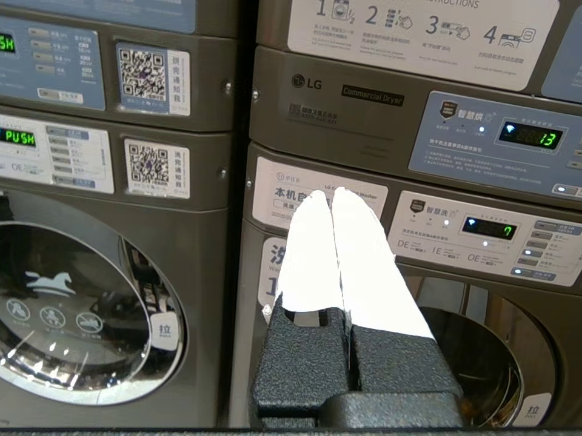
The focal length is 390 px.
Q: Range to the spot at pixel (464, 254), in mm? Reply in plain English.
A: About 566mm from the camera.
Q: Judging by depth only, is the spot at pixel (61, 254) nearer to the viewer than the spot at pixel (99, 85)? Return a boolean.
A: false
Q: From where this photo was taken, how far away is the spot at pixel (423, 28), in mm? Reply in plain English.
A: 432mm from the camera.
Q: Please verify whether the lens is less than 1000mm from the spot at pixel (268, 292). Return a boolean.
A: true
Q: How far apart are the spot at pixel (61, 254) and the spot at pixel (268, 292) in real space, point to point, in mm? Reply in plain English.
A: I get 387mm.
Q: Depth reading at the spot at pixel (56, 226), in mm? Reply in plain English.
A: Somewhere near 685mm.
